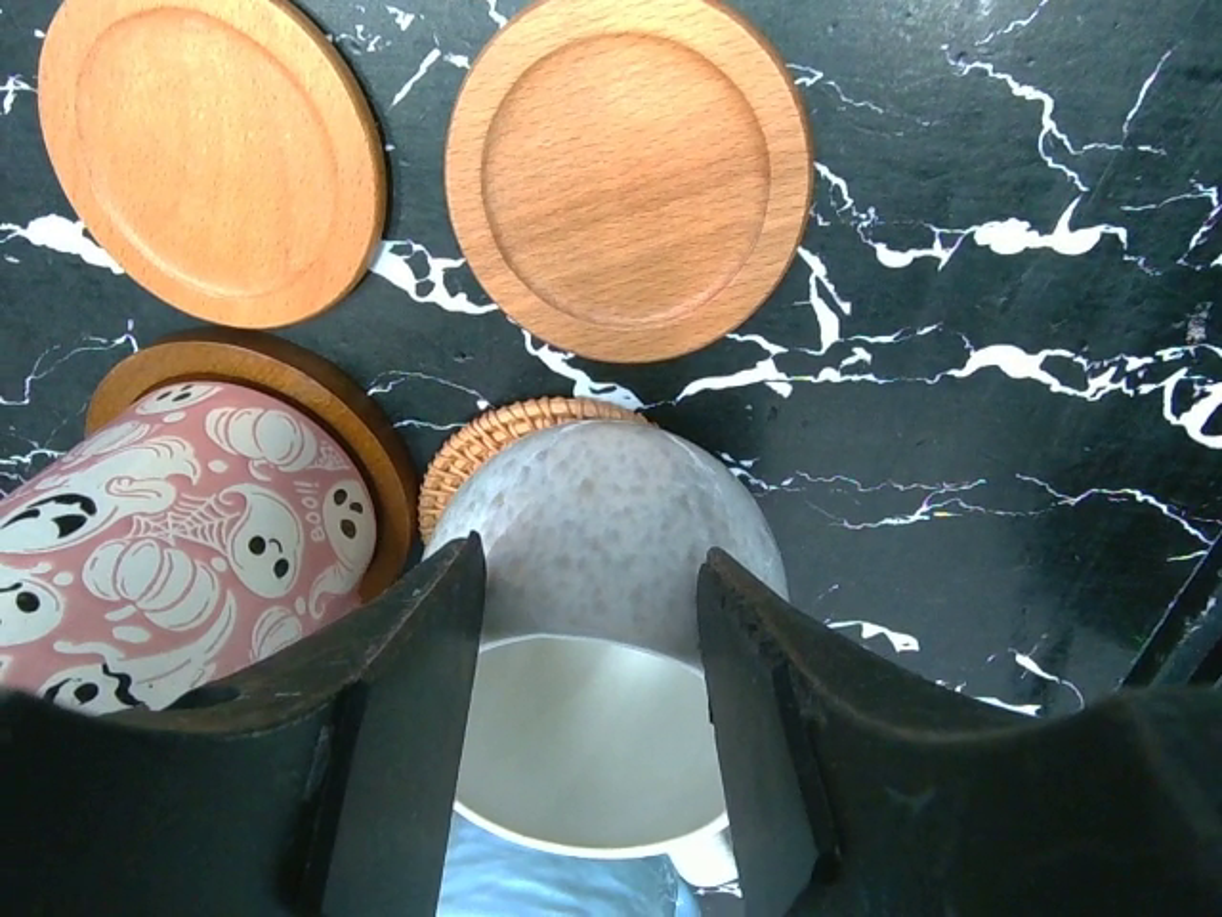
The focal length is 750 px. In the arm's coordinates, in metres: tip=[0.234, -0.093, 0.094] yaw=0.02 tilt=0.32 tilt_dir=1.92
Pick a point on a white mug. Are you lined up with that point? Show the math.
White mug: pixel (600, 516)
Spot straight below the gripper: (590, 548)
Gap right in the image ≈ 0.001 m
Gap up in the image ≈ 0.002 m
Image right, in the arm's axes = (cos(yaw), sin(yaw)) = (cos(0.02), sin(0.02)) = (1.000, 0.020)
Image up, in the arm's axes = (-sin(yaw), cos(yaw)) = (-0.020, 1.000)
Move = gap right × image right + gap up × image up = 0.001 × (1.000, 0.020) + 0.002 × (-0.020, 1.000) = (0.001, 0.002) m
Goal = tip + move = (0.234, -0.093) + (0.001, 0.002) = (0.235, -0.091) m
Length of the move = √(0.001² + 0.002²) = 0.002 m
Lined up (within 0.02 m)? 0.002 < 0.02, so yes
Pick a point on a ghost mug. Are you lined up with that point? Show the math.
Ghost mug: pixel (231, 507)
Spot straight below the gripper: (590, 548)
Gap right in the image ≈ -0.090 m
Gap up in the image ≈ -0.010 m (measured parallel to the ground, though from here the point appears above the landing spot)
Image right, in the arm's axes = (cos(yaw), sin(yaw)) = (cos(0.02), sin(0.02)) = (1.000, 0.020)
Image up, in the arm's axes = (-sin(yaw), cos(yaw)) = (-0.020, 1.000)
Move = gap right × image right + gap up × image up = -0.090 × (1.000, 0.020) + (-0.010) × (-0.020, 1.000) = (-0.090, -0.012) m
Goal = tip + move = (0.234, -0.093) + (-0.090, -0.012) = (0.144, -0.105) m
Length of the move = √((-0.090)² + (-0.012)²) = 0.091 m
Lined up (within 0.02 m)? 0.091 ≥ 0.02, so no
